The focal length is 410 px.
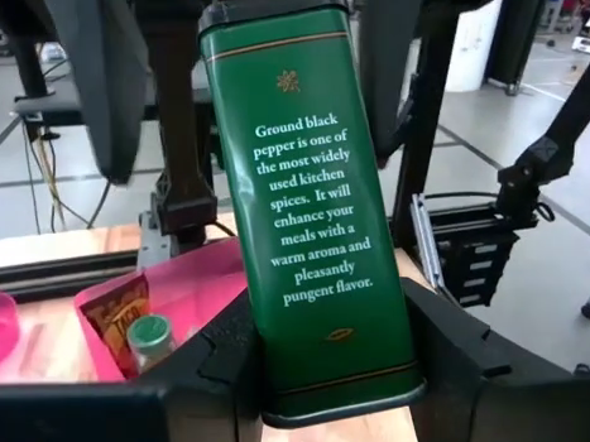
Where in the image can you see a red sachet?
[116, 315]

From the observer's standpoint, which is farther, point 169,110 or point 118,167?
point 169,110

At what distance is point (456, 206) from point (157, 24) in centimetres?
64.4

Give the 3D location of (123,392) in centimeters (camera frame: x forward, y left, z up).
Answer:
(3.5, 1.5, -1.5)

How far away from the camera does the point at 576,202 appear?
2515 millimetres

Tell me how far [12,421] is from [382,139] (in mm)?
91

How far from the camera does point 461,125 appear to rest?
3571 mm

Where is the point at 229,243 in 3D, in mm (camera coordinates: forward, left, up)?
(634, 102, -34)

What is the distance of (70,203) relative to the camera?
93.04 inches

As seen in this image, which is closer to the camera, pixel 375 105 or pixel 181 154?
pixel 375 105

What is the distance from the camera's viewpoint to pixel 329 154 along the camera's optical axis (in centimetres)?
7.4

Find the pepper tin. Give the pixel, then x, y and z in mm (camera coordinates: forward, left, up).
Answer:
(307, 215), at (74, -2, 1)

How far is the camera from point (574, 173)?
284.4 centimetres

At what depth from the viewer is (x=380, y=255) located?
0.248ft

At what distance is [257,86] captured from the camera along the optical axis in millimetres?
75

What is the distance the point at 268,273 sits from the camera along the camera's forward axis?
7.4cm

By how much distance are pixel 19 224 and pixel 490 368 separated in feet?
8.844

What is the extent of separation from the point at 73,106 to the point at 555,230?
2.379 meters

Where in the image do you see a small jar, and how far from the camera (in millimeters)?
(148, 337), 406 millimeters

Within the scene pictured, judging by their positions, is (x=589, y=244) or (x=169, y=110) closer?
(x=169, y=110)
